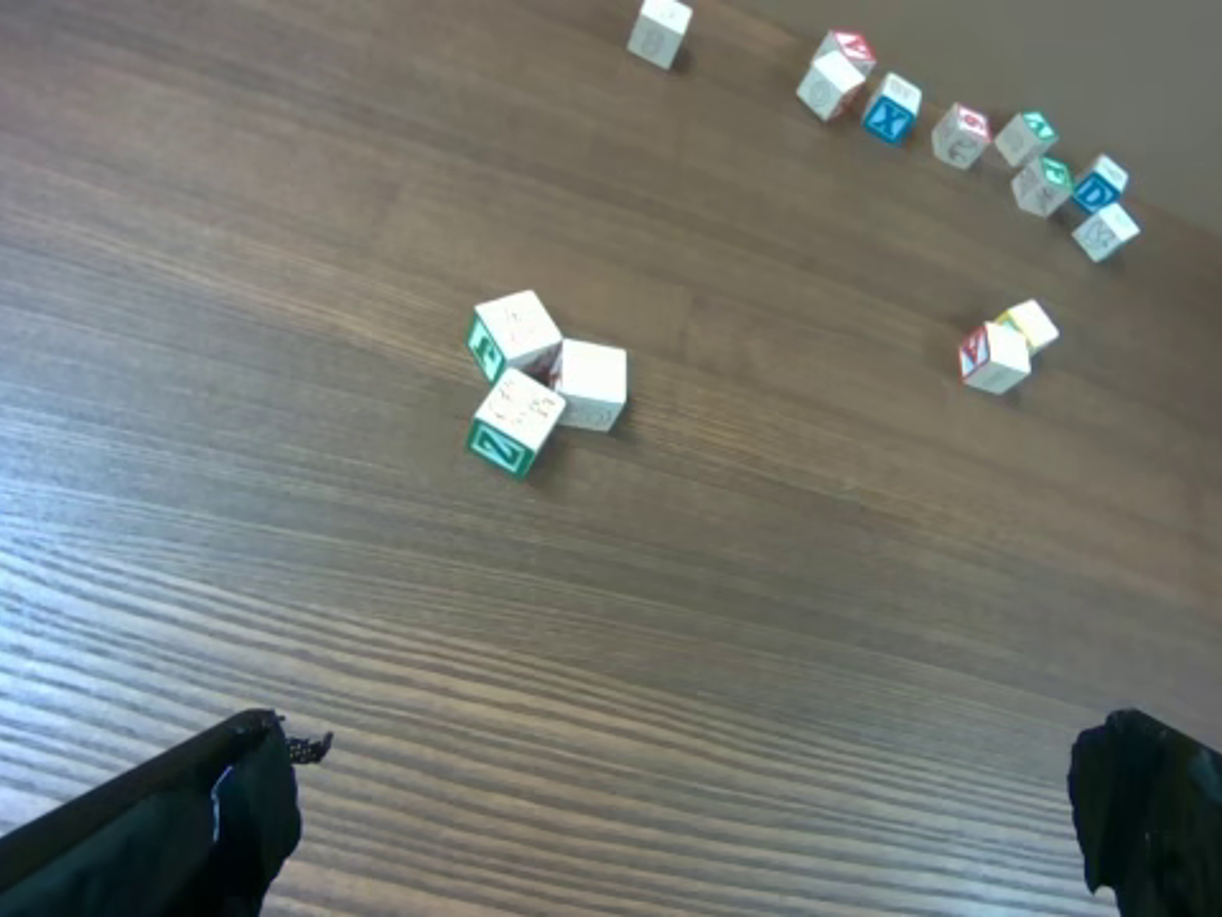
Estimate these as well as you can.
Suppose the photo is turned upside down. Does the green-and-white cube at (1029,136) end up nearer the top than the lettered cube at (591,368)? No.
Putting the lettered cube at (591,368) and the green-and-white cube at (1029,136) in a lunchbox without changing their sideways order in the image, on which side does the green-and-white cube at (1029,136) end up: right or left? Right.
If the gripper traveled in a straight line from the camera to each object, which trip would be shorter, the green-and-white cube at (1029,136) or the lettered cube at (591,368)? The lettered cube.
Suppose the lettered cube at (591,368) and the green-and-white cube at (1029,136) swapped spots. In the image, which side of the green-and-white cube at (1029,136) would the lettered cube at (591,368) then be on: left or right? Right.
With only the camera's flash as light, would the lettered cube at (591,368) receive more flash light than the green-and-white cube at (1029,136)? Yes.
